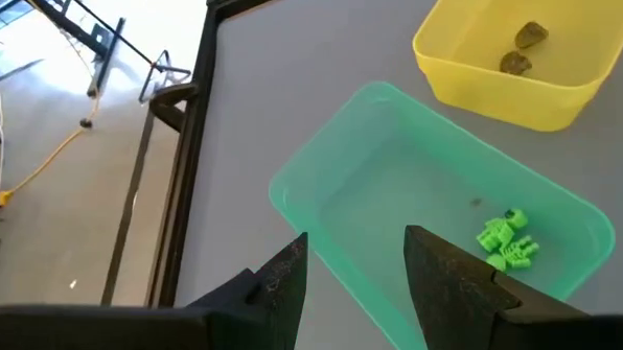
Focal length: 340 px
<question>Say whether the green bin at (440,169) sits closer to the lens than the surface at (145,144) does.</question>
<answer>Yes</answer>
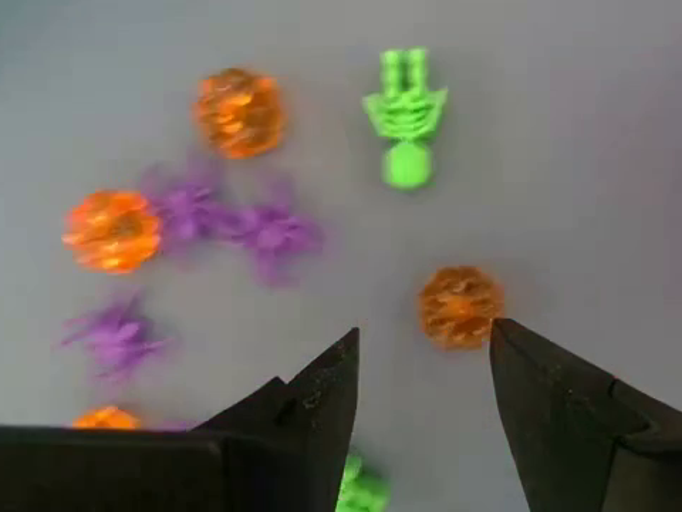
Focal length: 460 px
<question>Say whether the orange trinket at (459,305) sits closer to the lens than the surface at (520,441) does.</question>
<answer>No</answer>
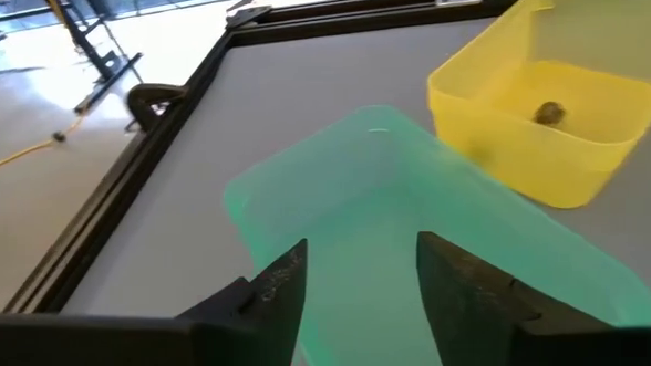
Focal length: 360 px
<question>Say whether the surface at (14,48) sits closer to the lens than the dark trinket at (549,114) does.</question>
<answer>No</answer>
